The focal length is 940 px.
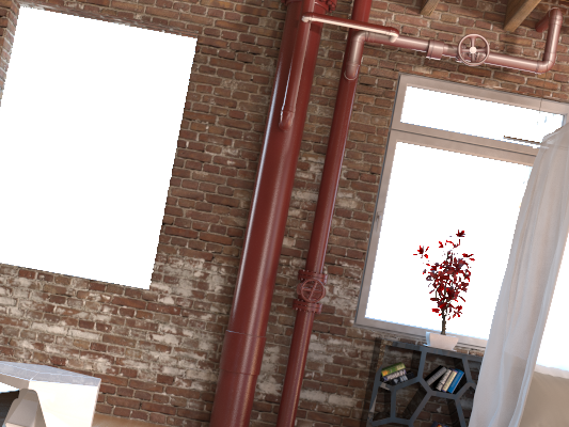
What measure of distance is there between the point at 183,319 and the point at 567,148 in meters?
2.85

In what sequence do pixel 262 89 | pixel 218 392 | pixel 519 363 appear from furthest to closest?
pixel 262 89 > pixel 218 392 > pixel 519 363

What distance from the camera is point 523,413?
4.81 m

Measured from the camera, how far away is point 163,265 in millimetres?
6391

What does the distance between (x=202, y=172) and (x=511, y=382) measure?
2662mm

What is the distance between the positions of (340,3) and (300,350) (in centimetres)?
240

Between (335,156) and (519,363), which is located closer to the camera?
(519,363)

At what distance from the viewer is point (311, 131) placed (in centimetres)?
650

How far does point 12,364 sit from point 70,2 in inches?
124

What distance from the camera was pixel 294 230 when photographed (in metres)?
6.44

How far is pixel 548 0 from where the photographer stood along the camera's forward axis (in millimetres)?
6631

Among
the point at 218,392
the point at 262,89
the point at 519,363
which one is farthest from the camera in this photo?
the point at 262,89

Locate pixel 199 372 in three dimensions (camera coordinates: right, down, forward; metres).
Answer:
(-0.57, 1.08, 6.34)

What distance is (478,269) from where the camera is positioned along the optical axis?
6557 mm

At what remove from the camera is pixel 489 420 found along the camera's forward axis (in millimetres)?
5053

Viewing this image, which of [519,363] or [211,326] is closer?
[519,363]

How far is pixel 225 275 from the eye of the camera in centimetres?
640

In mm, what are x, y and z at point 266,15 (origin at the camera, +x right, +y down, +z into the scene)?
(-131, -1362, 6550)

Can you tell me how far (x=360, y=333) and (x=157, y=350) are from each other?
54.4 inches

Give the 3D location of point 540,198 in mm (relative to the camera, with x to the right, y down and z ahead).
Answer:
(1308, -77, 4825)

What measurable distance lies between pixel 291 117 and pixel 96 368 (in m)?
2.13

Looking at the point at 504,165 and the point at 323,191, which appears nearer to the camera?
the point at 323,191

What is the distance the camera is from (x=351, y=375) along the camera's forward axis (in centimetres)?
637
